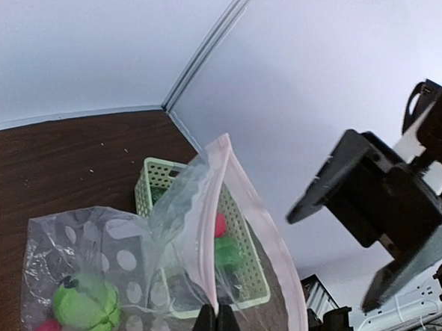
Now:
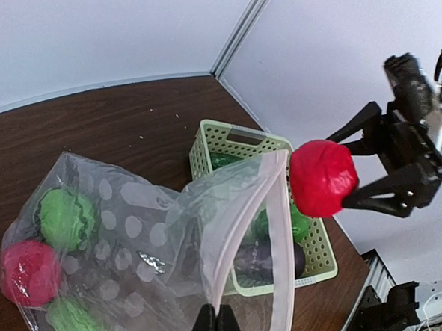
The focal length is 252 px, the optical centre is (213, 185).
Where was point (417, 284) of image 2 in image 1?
[350, 308]
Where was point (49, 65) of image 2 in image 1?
[11, 95]
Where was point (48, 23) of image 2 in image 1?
[13, 56]
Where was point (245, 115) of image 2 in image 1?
[190, 149]
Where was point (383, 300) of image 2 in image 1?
[322, 322]
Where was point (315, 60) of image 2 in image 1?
[260, 99]
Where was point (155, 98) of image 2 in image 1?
[107, 132]
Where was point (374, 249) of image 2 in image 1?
[314, 275]
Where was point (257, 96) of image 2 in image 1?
[204, 131]
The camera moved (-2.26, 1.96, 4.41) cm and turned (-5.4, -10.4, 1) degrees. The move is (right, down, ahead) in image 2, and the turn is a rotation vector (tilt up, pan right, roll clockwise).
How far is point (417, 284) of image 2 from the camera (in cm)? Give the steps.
Same point in image 1: (350, 308)
Lens distortion: too large to triangulate
Estimated depth ≈ 34.3 cm
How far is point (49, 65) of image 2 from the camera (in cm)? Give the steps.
Same point in image 1: (11, 95)
Lens distortion: too large to triangulate
Estimated depth ≈ 37.2 cm
